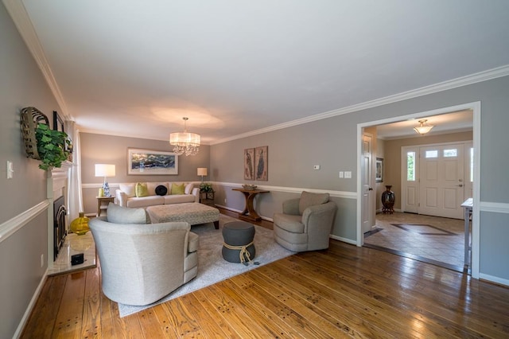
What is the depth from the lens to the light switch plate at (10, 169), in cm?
154.1
